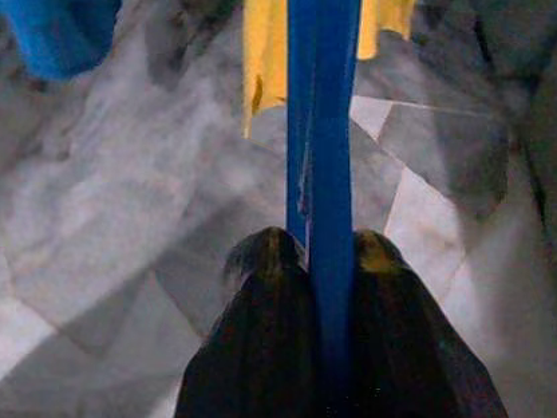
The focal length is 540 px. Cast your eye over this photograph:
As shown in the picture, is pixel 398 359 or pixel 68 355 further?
pixel 68 355

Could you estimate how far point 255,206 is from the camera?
2.783 ft

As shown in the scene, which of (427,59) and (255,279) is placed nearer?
(255,279)

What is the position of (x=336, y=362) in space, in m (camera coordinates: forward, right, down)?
(0.069, 0.008, 0.020)

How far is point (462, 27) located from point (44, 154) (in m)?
0.822

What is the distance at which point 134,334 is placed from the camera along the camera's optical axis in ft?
2.449

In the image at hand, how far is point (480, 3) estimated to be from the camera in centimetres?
100.4

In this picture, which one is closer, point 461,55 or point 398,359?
point 398,359

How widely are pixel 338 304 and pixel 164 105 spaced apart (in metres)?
0.932

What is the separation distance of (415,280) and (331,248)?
1.2cm

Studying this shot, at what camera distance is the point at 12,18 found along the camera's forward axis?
63.2 centimetres

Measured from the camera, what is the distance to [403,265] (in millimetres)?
76

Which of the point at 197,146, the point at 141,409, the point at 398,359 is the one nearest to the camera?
the point at 398,359

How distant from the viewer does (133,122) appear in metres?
0.936

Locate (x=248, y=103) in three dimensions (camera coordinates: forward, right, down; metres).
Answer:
(0.634, -0.035, -0.121)

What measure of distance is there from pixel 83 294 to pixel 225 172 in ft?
0.947

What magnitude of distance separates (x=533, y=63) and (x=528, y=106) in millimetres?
74

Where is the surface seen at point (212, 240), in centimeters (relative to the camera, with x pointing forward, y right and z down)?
(81.6, -10.0, 4.8)

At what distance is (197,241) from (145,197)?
11.7 centimetres

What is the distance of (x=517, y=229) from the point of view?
2.773ft

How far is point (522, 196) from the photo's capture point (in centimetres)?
87.7

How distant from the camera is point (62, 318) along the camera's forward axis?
754 mm

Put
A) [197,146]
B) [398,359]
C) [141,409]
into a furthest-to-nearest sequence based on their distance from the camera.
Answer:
[197,146] → [141,409] → [398,359]
